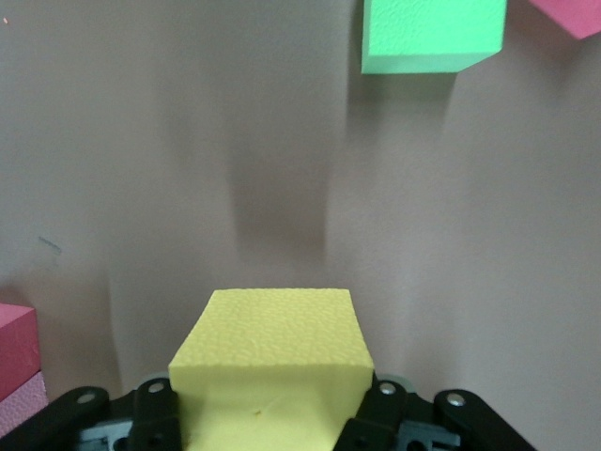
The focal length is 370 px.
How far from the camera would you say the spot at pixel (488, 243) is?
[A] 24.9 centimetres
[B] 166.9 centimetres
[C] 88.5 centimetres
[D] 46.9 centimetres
A
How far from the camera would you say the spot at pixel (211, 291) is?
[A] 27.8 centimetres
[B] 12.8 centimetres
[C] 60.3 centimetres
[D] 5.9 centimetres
A
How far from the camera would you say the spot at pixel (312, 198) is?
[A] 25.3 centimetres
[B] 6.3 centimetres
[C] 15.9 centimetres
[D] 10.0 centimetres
A
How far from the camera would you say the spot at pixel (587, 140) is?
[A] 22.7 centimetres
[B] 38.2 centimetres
A
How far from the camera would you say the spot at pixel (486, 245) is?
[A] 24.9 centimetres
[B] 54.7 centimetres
A
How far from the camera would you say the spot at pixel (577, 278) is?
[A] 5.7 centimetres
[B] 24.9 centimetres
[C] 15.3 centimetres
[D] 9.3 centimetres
B
